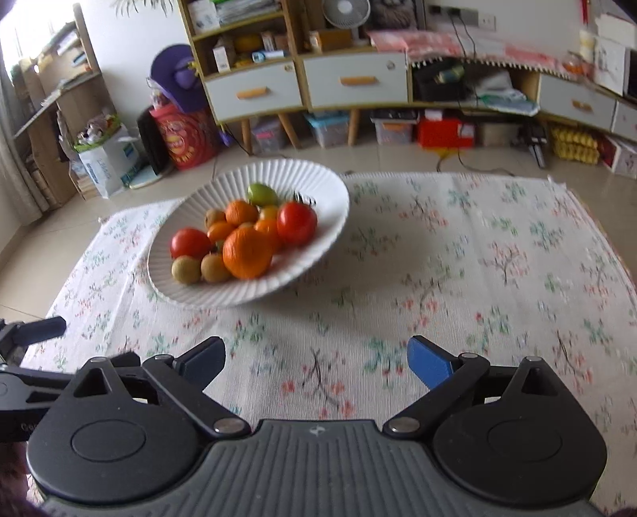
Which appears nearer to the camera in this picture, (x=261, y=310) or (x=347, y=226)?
(x=261, y=310)

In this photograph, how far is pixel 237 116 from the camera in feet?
3.389

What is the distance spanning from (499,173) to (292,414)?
3.472 ft

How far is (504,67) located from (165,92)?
1.373 meters

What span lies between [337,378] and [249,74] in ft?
3.562

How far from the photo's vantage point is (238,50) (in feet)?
2.991

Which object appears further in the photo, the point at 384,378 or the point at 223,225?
the point at 223,225

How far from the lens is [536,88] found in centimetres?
72.5

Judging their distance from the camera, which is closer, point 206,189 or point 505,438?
point 505,438

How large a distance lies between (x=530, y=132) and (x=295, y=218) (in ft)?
3.876

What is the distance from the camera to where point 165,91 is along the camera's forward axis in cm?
95.5

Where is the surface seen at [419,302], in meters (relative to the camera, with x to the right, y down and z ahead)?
(0.085, 0.027, 0.233)

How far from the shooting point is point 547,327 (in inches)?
7.35

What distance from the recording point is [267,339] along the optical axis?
0.229 meters

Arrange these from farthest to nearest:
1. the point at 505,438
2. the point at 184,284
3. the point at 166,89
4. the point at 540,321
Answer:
the point at 166,89
the point at 184,284
the point at 540,321
the point at 505,438

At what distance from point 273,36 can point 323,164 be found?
583mm

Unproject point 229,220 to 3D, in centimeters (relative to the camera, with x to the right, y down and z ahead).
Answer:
(-8.9, -5.1, 29.2)

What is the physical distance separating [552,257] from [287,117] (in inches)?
42.75

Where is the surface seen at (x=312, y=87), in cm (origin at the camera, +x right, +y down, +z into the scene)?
(-1.2, -65.7, 92.3)

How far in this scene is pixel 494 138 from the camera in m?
0.967

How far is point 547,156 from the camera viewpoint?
2.974ft

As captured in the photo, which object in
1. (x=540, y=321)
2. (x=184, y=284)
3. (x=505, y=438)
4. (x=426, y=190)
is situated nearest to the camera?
(x=505, y=438)

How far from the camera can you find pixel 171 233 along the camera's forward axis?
11.83 inches
